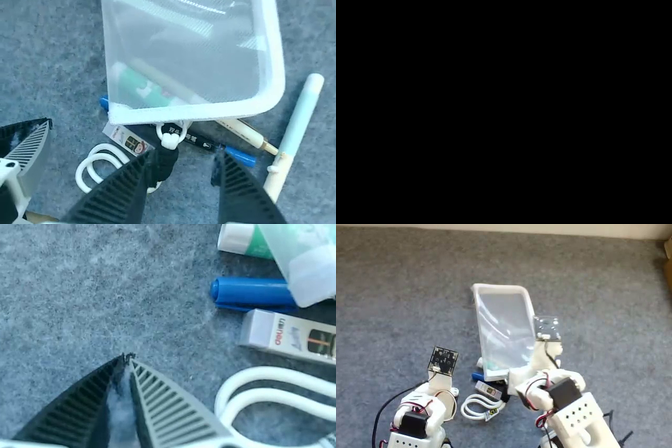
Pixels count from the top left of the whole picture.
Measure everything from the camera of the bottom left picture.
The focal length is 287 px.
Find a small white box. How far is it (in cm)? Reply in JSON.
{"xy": [288, 335], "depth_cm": 12.3}
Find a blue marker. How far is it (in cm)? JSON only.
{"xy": [253, 293], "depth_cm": 13.0}
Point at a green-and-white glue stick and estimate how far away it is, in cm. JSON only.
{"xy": [243, 233], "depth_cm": 13.1}
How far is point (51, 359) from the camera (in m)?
0.14
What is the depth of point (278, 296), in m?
0.13
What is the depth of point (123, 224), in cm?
14.4
